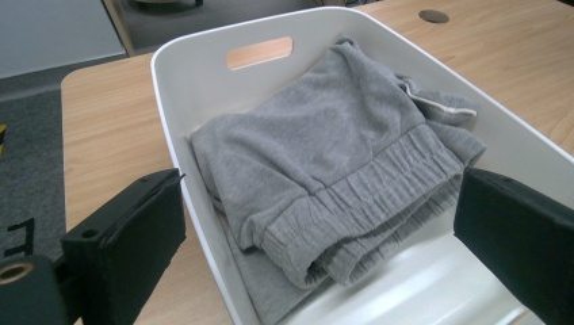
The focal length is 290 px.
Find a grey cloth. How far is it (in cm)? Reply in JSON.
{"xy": [332, 168], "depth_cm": 21.3}
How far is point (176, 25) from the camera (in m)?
1.640
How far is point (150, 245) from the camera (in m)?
0.073
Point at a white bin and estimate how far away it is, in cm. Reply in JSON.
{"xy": [433, 287], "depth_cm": 21.3}
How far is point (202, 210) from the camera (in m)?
0.168
